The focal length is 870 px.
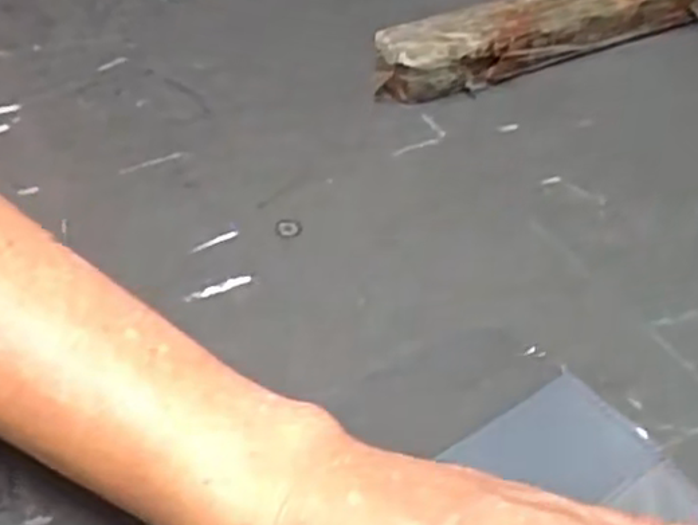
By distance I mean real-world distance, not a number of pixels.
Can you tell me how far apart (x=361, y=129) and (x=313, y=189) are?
0.195ft

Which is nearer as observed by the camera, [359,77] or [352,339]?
[352,339]

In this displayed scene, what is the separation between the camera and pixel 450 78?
48.1 cm

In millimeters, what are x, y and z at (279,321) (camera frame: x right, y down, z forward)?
(-28, 24, 354)

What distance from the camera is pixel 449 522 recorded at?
9.16 inches

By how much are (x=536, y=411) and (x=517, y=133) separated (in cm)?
19.6

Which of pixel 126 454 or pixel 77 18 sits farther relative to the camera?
pixel 77 18

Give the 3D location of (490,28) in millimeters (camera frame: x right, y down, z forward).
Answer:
(80, -132, 486)

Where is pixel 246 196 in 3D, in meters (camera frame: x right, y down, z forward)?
(-0.049, -0.031, 0.416)

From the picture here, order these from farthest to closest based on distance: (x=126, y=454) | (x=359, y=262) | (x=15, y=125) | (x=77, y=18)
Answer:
(x=77, y=18) > (x=15, y=125) > (x=359, y=262) > (x=126, y=454)

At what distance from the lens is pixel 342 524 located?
23.0cm

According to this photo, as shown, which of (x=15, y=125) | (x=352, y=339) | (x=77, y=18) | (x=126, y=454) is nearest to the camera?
(x=126, y=454)

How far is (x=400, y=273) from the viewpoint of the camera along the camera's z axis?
37.7 centimetres

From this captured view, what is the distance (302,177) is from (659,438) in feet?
0.69

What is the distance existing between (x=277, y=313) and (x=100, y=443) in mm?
129

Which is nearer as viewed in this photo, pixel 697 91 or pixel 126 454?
pixel 126 454

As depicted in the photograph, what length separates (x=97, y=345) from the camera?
0.25 meters

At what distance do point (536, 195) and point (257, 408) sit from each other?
223 mm

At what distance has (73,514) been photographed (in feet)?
0.96

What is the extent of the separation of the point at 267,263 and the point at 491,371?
0.366 feet

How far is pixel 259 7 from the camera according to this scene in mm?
565

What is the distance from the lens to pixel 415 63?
47.0 centimetres

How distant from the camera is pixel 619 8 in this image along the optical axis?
515 mm
